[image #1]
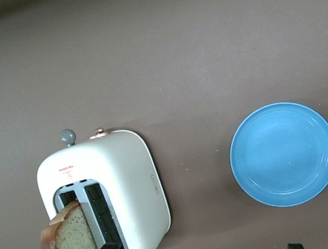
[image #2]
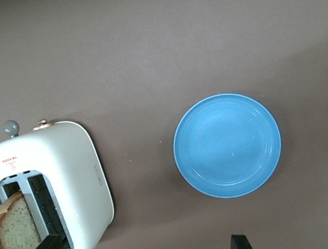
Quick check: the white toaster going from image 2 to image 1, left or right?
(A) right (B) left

(A) right

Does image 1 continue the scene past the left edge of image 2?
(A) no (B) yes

(B) yes

